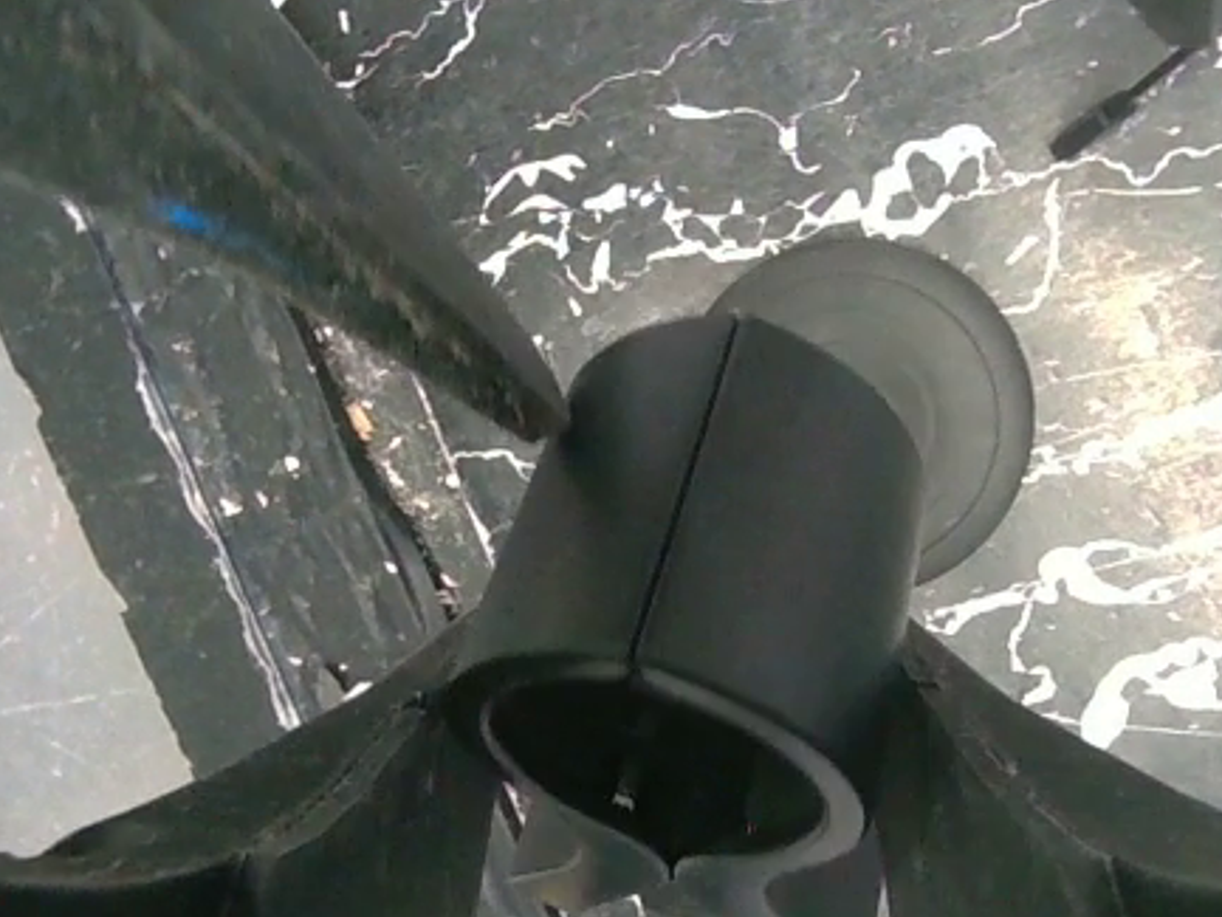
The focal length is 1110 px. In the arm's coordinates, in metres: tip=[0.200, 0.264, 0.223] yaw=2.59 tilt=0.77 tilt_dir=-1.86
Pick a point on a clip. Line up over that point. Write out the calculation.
Clip: at (723, 506)
Spot straight below the gripper: (684, 635)
Offset right in the image: about 0.014 m
Offset up in the image: about 0.024 m
Image right, in the arm's axes = (cos(yaw), sin(yaw)) = (cos(2.59), sin(2.59)) = (-0.852, 0.524)
Image up, in the arm's axes = (-sin(yaw), cos(yaw)) = (-0.524, -0.852)
Move = offset right * image right + offset up * image up = 0.014 * (-0.852, 0.524) + 0.024 * (-0.524, -0.852) = (-0.025, -0.013) m
Goal = tip + move = (0.200, 0.264) + (-0.025, -0.013) = (0.175, 0.251) m
Length of the move = sqrt((-0.025)^2 + (-0.013)^2) = 0.028 m
Already lined up (within 0.02 m)? 0.028 >= 0.02, so no
